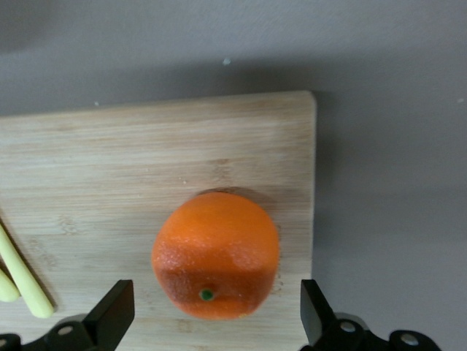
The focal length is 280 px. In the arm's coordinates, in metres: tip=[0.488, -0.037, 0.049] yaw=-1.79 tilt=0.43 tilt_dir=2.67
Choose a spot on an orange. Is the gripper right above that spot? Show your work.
Orange: pixel (216, 248)
Going straight down, the gripper lands at: (218, 285)
Offset right in the image: about 0.002 m
Offset up in the image: about 0.035 m
Image right, in the arm's axes = (cos(yaw), sin(yaw)) = (cos(-1.79), sin(-1.79)) = (-0.217, -0.976)
Image up, in the arm's axes = (-sin(yaw), cos(yaw)) = (0.976, -0.217)
Move = offset right * image right + offset up * image up = 0.002 * (-0.217, -0.976) + 0.035 * (0.976, -0.217) = (0.034, -0.010) m
New position = tip + move = (0.488, -0.037) + (0.034, -0.010) = (0.522, -0.047) m
Distance to move = sqrt(0.034^2 + (-0.010)^2) = 0.035 m
Lined up (within 0.02 m)? 0.035 >= 0.02, so no
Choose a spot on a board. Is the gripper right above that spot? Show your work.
Board: pixel (93, 179)
Going straight down, the gripper lands at: (218, 285)
Offset right in the image: about -0.090 m
Offset up in the image: about 0.044 m
Image right, in the arm's axes = (cos(yaw), sin(yaw)) = (cos(-1.79), sin(-1.79)) = (-0.217, -0.976)
Image up, in the arm's axes = (-sin(yaw), cos(yaw)) = (0.976, -0.217)
Move = offset right * image right + offset up * image up = -0.090 * (-0.217, -0.976) + 0.044 * (0.976, -0.217) = (0.062, 0.078) m
New position = tip + move = (0.488, -0.037) + (0.062, 0.078) = (0.550, 0.041) m
Distance to move = sqrt(0.062^2 + 0.078^2) = 0.100 m
Lined up (within 0.02 m)? 0.100 >= 0.02, so no
